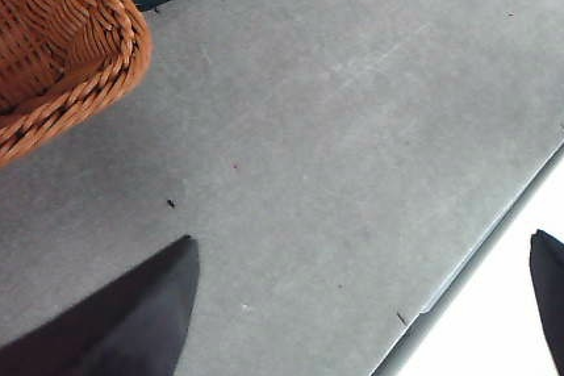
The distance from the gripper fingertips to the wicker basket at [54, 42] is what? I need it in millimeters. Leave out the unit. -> 274
